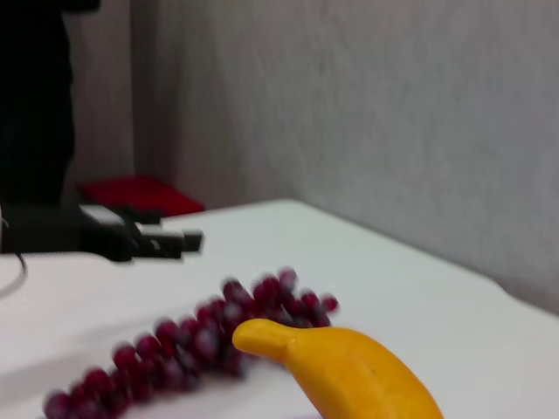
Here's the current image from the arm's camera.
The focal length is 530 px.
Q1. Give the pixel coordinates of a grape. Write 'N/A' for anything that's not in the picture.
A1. (192, 345)

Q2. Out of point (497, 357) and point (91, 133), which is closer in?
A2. Point (497, 357).

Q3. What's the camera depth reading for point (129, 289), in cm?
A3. 57.1 centimetres.

